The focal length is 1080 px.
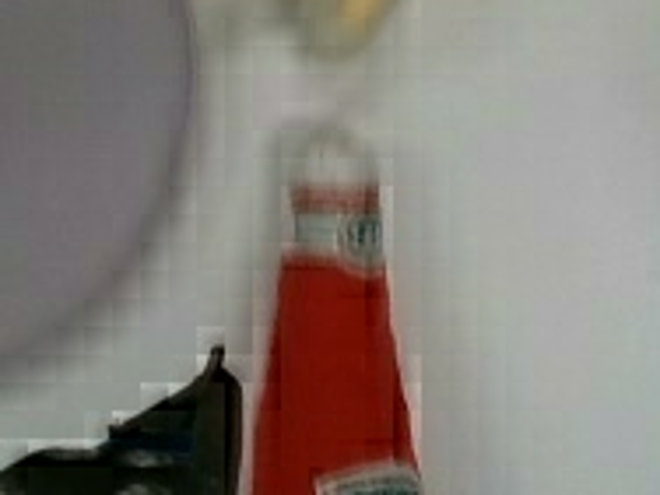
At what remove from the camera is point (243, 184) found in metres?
0.40

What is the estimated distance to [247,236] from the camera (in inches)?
15.71

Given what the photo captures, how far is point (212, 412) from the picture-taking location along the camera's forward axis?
0.453 ft

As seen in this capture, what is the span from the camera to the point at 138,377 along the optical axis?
399 mm

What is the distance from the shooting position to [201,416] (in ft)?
0.45

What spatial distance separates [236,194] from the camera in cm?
39.8

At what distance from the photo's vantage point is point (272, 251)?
39.9 cm

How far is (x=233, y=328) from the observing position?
39.9 cm

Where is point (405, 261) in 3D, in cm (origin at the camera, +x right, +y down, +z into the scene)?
(2.8, 0.5, 40.1)

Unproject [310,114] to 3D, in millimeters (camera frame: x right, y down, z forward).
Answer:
(-7, -50, 399)

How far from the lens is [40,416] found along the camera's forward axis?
15.69 inches
